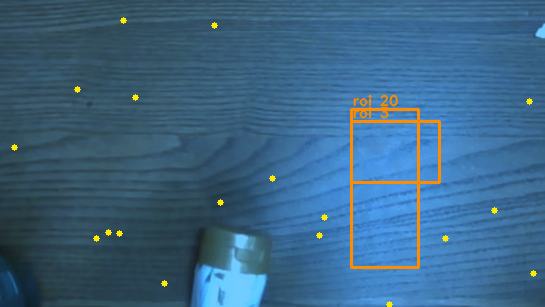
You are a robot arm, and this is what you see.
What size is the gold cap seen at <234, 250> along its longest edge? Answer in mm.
46

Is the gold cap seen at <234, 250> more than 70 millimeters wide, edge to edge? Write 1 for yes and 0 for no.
0

